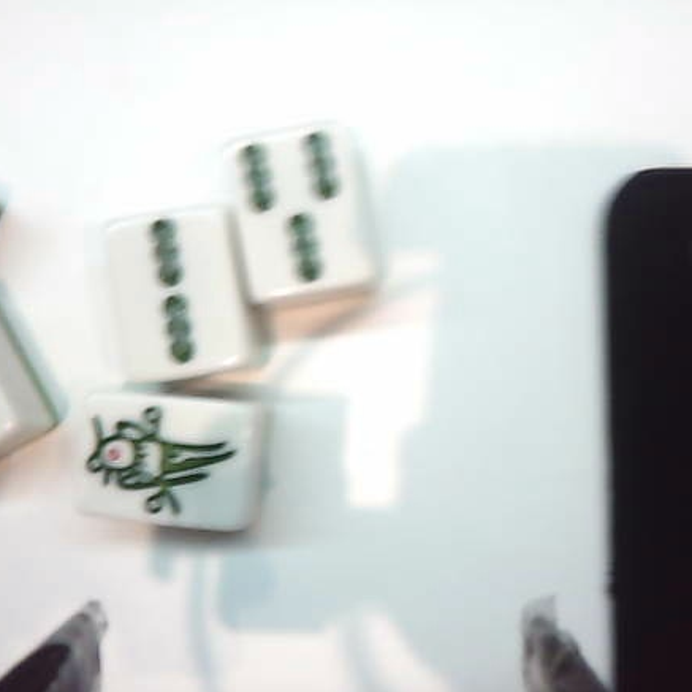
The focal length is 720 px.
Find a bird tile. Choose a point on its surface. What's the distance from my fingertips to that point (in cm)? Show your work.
Where the fingertips would meet: at (305, 644), depth ~ 9.5 cm
Bird tile: at (167, 460), depth ~ 18.2 cm
Ahead = object depth - fingertip depth = 18.2 - 9.5 = 8.7 cm
Right of the fingertips ~ -4.4 cm
Down from the fingertips ~ -1.2 cm
Distance = sqrt(ahead**2 + right**2 + down**2) = sqrt(8.7**2 + (-4.4)**2 + (-1.2)**2) = 9.8 cm
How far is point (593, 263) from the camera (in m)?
0.200
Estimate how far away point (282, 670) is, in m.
0.198
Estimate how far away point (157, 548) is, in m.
0.202
